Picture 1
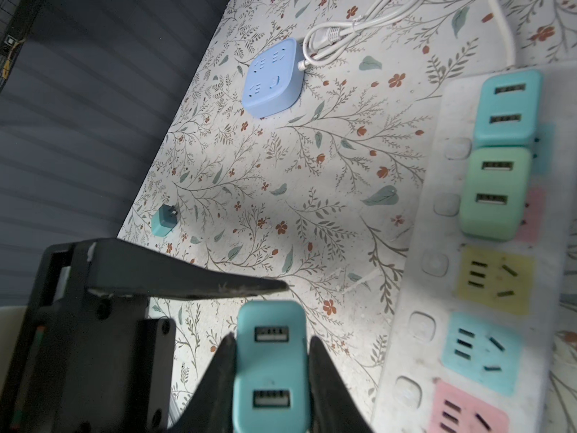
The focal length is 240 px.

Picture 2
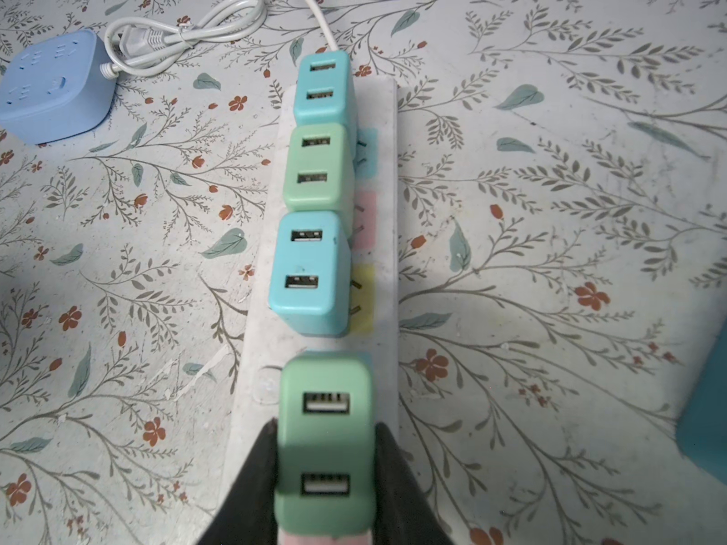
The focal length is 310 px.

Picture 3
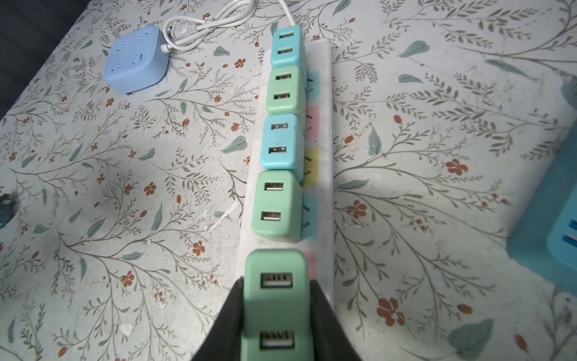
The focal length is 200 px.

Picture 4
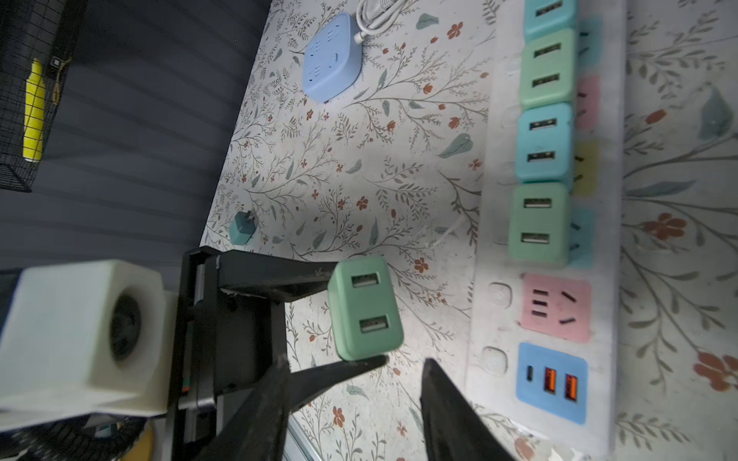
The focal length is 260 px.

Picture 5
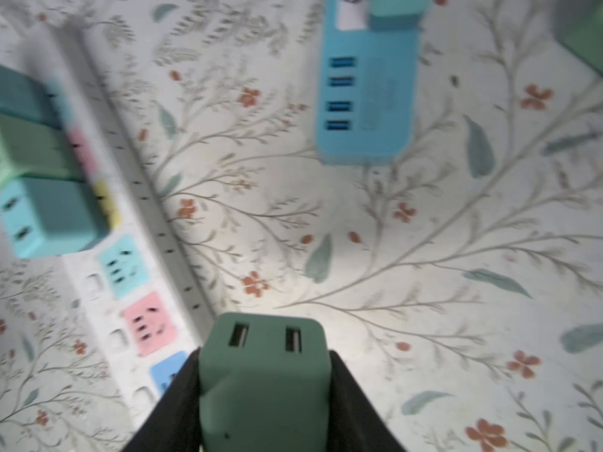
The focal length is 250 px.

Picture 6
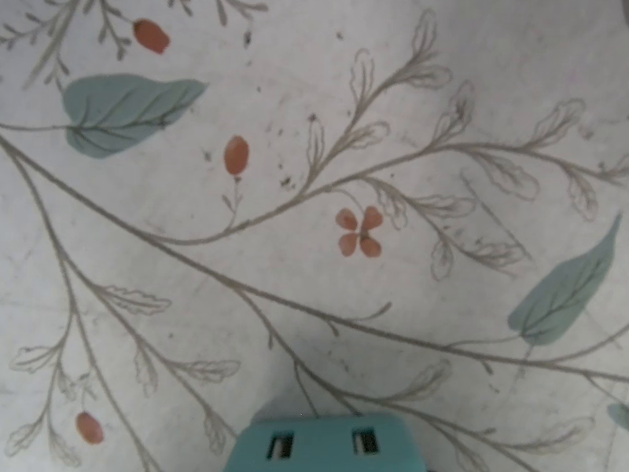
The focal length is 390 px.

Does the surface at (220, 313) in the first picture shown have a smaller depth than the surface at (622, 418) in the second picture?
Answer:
No.
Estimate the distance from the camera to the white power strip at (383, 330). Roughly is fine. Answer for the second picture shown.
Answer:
148 mm.
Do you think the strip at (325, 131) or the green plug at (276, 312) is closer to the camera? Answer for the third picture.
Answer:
The green plug.
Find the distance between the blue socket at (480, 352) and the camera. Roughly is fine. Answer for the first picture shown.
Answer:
157 mm.
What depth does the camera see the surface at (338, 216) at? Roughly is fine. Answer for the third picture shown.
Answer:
186 mm.
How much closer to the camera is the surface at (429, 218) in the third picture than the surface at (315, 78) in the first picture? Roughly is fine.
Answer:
173 mm.
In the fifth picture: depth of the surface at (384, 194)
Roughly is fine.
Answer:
170 mm.
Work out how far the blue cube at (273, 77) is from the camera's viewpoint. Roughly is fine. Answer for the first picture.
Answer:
346 mm.
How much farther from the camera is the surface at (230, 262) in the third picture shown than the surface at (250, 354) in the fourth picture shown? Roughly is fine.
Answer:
51 mm.
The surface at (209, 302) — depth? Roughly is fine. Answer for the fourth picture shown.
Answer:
134 mm.
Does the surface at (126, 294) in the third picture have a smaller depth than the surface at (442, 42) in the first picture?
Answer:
Yes.
